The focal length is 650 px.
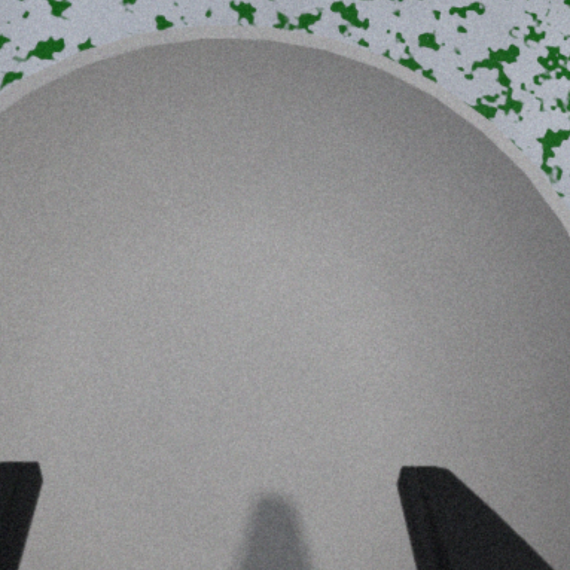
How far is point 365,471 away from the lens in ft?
0.467

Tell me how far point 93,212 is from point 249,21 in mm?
69

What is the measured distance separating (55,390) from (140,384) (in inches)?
0.70

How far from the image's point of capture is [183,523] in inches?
5.26

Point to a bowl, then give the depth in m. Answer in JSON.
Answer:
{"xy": [229, 363], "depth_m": 0.143}

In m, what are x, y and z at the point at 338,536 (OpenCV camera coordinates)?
(0.011, 0.053, 0.138)

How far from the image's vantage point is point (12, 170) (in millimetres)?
124

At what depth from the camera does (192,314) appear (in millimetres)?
144

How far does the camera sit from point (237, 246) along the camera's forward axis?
14.9cm

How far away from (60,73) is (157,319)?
54mm

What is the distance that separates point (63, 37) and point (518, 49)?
12.0 cm

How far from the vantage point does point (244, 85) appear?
135mm

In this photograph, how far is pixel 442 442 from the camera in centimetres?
14.3

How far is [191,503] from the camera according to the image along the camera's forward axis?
13.5 centimetres

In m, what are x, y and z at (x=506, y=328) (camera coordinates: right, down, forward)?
(0.046, 0.009, 0.140)
